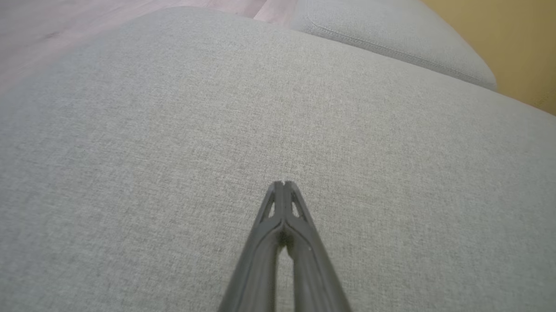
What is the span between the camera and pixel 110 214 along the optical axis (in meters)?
0.13

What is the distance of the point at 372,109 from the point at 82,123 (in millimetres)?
249

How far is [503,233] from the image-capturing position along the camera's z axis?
160 mm

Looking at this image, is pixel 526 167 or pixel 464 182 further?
pixel 526 167

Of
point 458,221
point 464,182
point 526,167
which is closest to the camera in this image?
point 458,221

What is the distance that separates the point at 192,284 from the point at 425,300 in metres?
0.13

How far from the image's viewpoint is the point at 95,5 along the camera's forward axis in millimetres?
1125

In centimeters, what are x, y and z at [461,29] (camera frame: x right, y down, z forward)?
(68.6, -47.6, 82.7)

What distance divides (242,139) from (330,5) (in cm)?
58.4

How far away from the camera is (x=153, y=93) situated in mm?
196

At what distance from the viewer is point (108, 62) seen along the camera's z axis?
0.22 meters

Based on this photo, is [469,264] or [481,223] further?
[481,223]

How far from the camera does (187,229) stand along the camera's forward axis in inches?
5.07

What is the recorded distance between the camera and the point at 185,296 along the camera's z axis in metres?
0.11

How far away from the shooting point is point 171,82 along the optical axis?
0.21 meters

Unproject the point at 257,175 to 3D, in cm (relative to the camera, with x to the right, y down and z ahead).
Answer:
(-1.4, 1.4, 15.7)

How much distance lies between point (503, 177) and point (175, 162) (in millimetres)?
284

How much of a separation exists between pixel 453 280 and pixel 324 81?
0.21 metres

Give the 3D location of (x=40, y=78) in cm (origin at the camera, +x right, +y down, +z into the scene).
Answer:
(-21.4, -7.0, 19.9)

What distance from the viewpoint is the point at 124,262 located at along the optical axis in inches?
4.51

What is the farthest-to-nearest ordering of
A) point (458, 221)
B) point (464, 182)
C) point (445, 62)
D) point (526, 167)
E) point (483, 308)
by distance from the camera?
point (445, 62) > point (526, 167) > point (464, 182) > point (458, 221) > point (483, 308)

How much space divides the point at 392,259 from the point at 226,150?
133 millimetres

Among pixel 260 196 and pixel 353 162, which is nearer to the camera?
pixel 260 196
